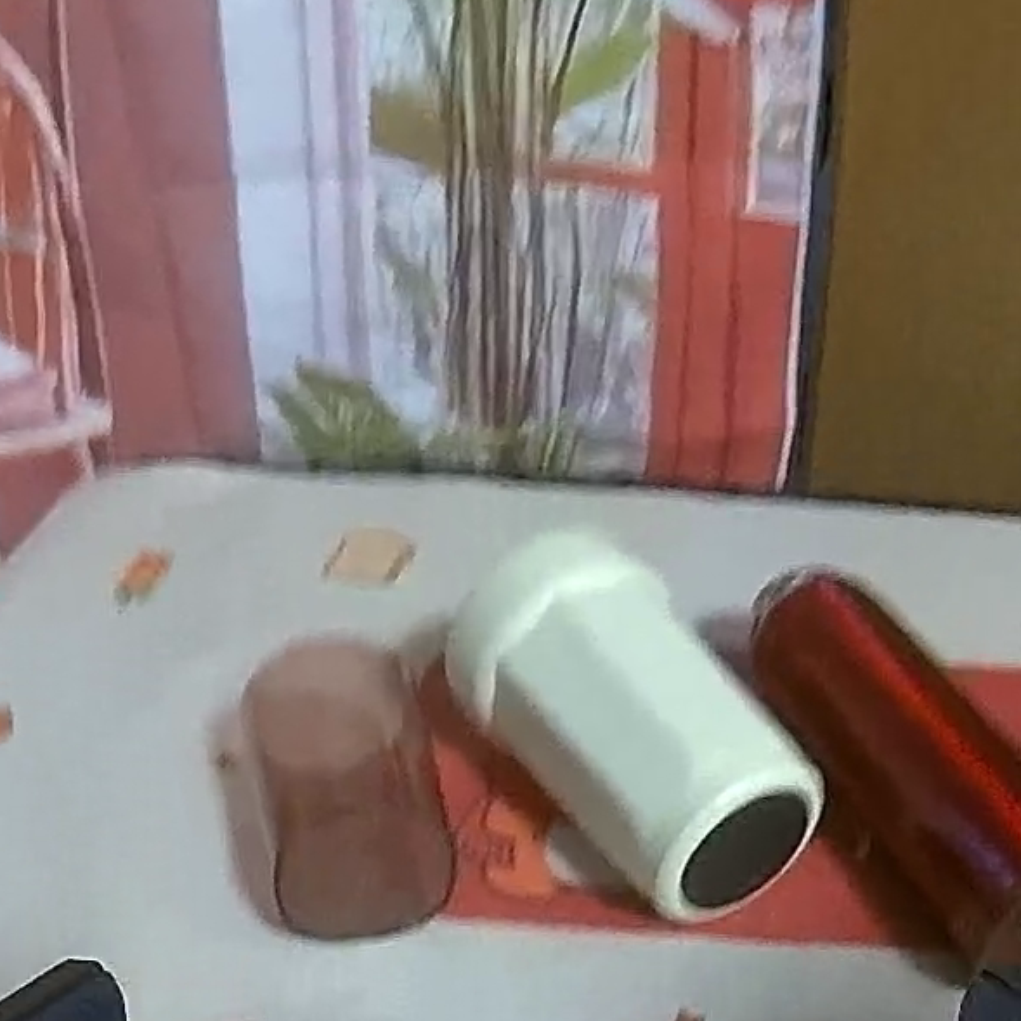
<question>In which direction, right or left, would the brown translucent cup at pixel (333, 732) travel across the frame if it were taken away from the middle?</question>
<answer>left</answer>
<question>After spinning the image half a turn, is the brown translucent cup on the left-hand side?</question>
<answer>no</answer>
